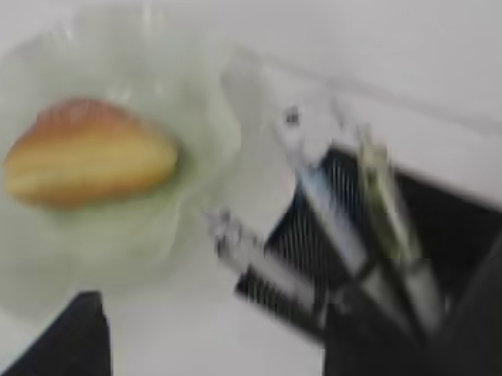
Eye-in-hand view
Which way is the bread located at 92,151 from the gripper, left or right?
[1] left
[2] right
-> [1]
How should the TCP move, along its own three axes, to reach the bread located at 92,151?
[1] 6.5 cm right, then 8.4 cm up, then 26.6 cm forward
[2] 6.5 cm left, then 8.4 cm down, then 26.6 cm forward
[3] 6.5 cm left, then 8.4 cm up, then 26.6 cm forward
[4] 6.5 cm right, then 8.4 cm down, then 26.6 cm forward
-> [2]
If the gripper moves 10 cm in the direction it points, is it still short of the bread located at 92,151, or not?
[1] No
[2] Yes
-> [2]
